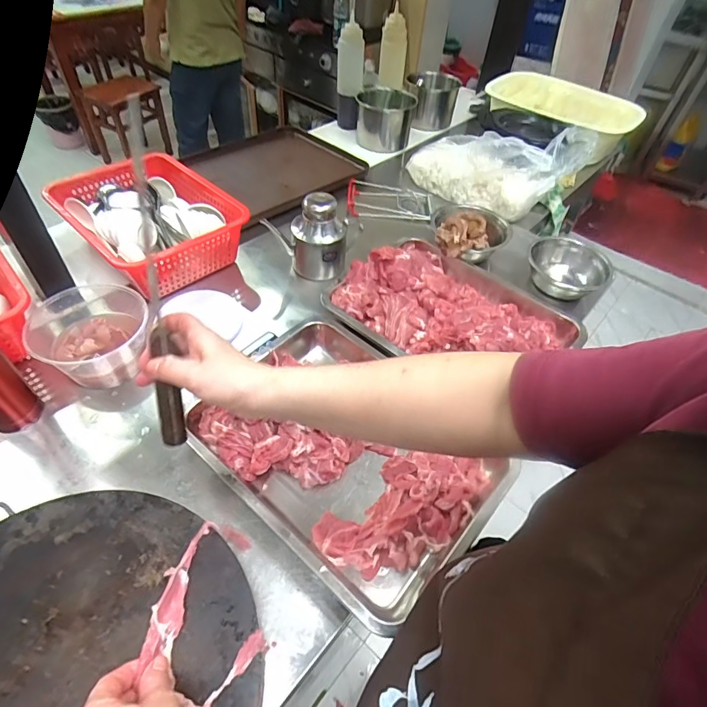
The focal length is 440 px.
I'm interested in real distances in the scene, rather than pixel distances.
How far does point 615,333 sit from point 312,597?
196.9cm

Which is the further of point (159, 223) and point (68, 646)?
point (159, 223)

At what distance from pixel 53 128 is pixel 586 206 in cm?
275.7

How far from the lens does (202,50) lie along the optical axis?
1.71 metres

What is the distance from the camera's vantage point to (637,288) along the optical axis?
1.99 meters

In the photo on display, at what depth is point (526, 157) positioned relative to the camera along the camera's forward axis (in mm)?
902

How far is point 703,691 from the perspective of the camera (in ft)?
0.46

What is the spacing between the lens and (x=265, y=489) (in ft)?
1.68

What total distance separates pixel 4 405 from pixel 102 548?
22.5 centimetres

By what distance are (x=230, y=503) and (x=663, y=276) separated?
7.274 ft

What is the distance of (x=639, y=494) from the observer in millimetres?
184

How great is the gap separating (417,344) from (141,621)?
44.7 centimetres

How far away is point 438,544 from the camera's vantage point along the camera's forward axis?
0.47m

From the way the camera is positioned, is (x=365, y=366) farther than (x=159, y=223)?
No

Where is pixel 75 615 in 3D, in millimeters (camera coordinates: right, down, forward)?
(-243, 230, 384)

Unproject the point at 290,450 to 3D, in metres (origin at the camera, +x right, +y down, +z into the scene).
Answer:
(-0.074, 0.113, 0.515)

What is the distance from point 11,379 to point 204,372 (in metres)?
0.31

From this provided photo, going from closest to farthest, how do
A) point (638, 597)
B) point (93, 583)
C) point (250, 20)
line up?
1. point (638, 597)
2. point (93, 583)
3. point (250, 20)

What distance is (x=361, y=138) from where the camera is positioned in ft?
3.68

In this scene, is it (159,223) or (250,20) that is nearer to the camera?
(159,223)

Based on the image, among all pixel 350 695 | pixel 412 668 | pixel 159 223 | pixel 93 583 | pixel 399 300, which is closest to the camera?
pixel 412 668

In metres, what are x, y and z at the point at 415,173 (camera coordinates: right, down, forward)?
(0.137, -0.398, 0.971)

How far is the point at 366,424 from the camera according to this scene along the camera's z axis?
0.35 metres
